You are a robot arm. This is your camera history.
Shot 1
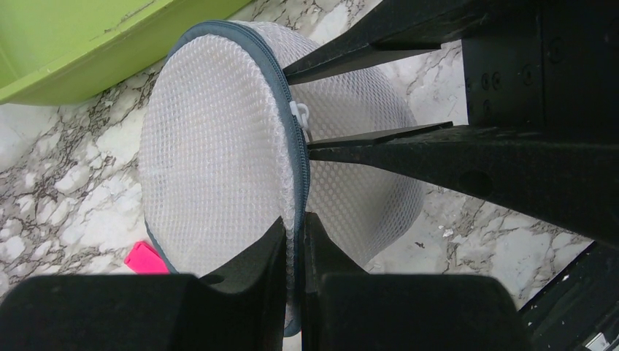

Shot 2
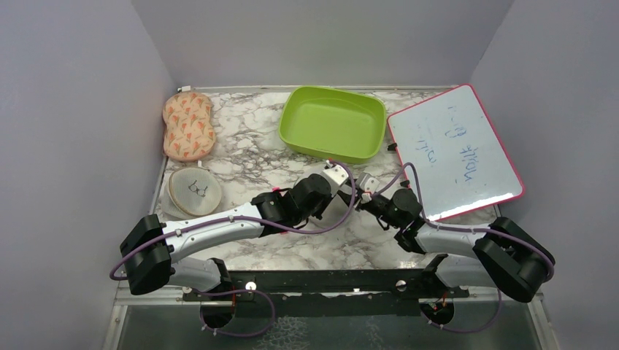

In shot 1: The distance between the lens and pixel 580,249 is twenty-six centimetres.
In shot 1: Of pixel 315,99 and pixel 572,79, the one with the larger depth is pixel 315,99.
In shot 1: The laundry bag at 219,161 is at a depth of sixteen centimetres.
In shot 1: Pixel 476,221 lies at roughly twenty-seven centimetres from the camera.
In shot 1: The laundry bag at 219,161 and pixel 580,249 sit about twenty-nine centimetres from each other.
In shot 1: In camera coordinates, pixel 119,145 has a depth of thirty-one centimetres.
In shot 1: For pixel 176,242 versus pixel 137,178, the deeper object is pixel 137,178.
